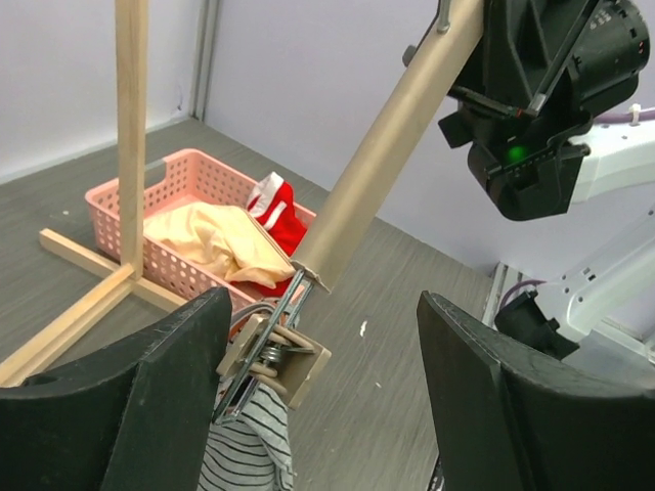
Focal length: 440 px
**which is deeper the spot at pixel (601, 311) or the spot at pixel (390, 218)
Tell me briefly.**
That would be the spot at pixel (390, 218).

**How far does the spot at pixel (50, 376) lie from the point of view of this shot? No need to be exact. Tell me briefly.**
Approximately 74 millimetres.

**I want to know how far the spot at pixel (495, 154) is from the camera. No need to be exact. Tell me briefly.**
Somewhere near 343 millimetres.

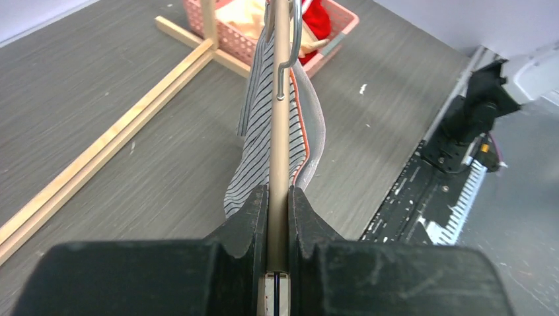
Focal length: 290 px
**which is deeper the spot at pixel (540, 299) or the spot at pixel (73, 37)
Tell me briefly.**
That would be the spot at pixel (73, 37).

**How far does the spot at pixel (186, 122) lie from the point of view of this shot? No need to be exact. Tell me briefly.**
Approximately 497 millimetres.

**I want to know how far the spot at pixel (361, 183) is from the camera. No need to be exact. Tell me briefly.**
Somewhere near 494 millimetres.

